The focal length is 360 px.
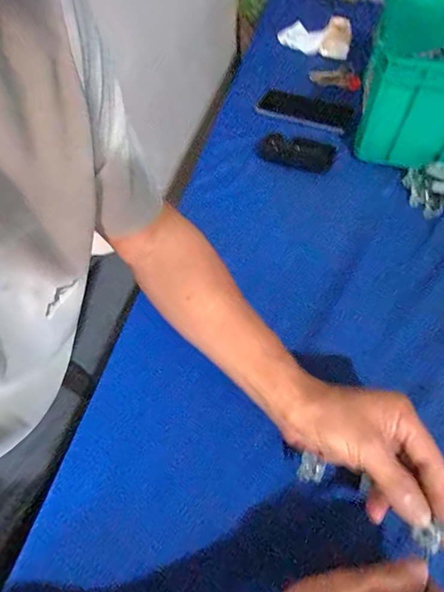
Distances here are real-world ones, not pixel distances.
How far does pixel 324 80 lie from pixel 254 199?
0.265m

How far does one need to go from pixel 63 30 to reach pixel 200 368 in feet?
0.928

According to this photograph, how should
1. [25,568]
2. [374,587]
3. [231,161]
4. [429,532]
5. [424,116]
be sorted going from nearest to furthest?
[374,587] < [429,532] < [25,568] < [424,116] < [231,161]

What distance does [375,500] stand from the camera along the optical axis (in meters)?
0.271

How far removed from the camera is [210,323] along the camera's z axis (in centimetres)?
34.3

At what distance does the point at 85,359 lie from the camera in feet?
1.504

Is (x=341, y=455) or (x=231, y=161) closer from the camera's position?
(x=341, y=455)

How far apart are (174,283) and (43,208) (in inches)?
5.44

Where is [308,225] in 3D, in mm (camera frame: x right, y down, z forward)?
(151, -124, 626)

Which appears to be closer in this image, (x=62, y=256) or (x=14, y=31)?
(x=14, y=31)

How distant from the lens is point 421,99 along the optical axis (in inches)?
18.04

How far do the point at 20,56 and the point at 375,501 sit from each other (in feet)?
1.224

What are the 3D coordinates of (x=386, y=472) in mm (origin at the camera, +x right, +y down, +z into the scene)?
(118, 126, 255)

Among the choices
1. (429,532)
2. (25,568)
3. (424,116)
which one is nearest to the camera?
(429,532)

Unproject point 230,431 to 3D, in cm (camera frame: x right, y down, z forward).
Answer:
(0.8, 12.8, 33.5)

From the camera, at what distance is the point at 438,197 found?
47.6cm

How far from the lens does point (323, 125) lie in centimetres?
58.1

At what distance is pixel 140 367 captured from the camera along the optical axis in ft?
1.221

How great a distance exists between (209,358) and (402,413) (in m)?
0.176

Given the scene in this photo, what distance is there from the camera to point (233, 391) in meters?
0.346

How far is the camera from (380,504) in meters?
0.268

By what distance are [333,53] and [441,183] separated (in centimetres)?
46.8
